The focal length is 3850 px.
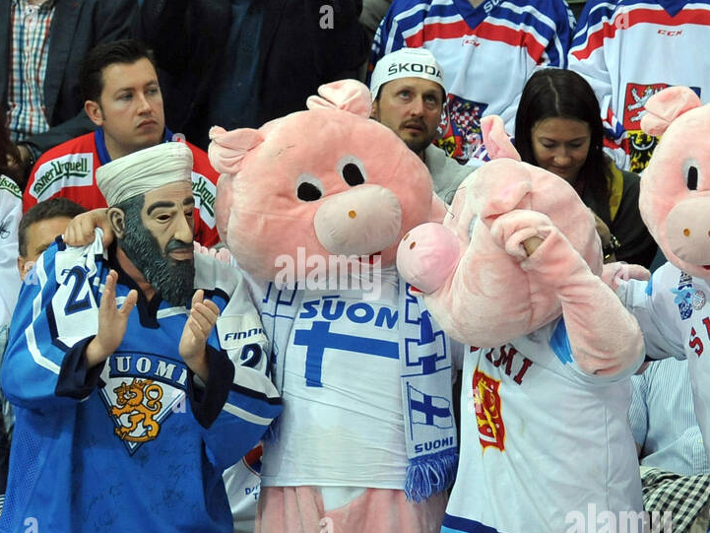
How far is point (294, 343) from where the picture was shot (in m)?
9.31

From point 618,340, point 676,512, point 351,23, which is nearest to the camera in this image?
point 618,340

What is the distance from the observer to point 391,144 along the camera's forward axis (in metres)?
9.34

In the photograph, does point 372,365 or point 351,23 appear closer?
point 372,365

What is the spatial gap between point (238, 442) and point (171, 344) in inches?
14.1

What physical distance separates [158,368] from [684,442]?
7.17 feet

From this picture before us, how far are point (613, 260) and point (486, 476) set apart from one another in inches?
90.4

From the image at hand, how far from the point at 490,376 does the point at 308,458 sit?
1.73ft

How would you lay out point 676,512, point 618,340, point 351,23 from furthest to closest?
point 351,23, point 676,512, point 618,340

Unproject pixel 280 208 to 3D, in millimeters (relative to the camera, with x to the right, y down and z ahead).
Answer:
(-179, -139, 9213)

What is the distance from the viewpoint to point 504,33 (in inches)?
534

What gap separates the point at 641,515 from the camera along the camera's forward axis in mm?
8771

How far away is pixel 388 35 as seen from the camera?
1383 centimetres

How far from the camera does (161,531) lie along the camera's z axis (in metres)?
9.15

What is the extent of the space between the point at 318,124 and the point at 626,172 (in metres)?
2.71

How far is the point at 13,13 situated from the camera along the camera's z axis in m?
13.8

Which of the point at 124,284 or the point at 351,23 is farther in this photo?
the point at 351,23

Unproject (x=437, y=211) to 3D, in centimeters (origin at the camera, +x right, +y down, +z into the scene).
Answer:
(20, -14, 951)

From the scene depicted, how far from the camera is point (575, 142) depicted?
10714 millimetres

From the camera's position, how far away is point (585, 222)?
882 cm

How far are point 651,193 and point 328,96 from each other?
1.10 metres

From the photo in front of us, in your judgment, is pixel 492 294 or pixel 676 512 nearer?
pixel 492 294

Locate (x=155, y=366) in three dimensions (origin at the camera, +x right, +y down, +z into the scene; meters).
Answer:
(-0.48, 0.24, 9.24)
